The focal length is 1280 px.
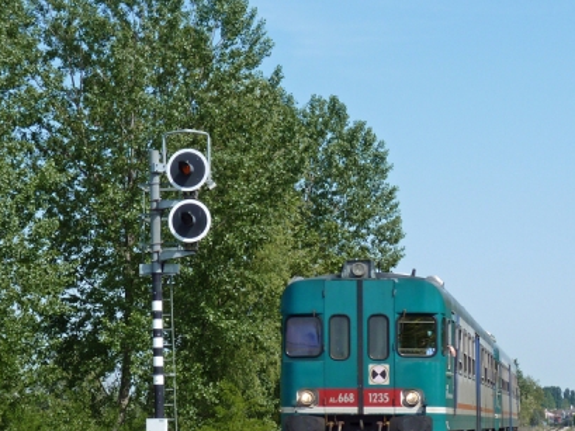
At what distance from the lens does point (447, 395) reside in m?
21.0

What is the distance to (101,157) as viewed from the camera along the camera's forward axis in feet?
108

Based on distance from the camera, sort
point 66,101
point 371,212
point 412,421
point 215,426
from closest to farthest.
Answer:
point 412,421 → point 215,426 → point 66,101 → point 371,212

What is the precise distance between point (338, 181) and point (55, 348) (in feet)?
81.5

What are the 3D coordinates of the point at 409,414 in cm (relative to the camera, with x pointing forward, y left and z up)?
(2013, -190, -312)

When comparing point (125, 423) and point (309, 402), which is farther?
point (125, 423)

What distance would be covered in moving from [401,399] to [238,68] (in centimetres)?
1766

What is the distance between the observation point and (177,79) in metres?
34.9

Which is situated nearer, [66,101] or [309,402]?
[309,402]

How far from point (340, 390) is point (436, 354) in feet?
5.27

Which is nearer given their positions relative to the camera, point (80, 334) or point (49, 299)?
point (49, 299)

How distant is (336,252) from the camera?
171ft

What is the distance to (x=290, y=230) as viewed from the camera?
36304 mm

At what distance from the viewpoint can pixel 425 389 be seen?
796 inches

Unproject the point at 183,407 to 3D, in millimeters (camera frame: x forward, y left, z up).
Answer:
(30236, 2464, -4567)

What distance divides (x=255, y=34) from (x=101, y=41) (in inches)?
205

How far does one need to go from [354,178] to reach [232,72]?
19716 millimetres

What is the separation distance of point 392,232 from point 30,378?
31.1 m

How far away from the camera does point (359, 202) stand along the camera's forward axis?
54.4 m

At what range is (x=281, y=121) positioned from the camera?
39.4 meters

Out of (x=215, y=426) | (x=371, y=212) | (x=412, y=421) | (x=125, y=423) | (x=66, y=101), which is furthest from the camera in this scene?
(x=371, y=212)

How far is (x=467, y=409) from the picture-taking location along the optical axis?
24.4 m

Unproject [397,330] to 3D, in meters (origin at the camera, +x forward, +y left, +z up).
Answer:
(20.33, -1.72, -1.82)
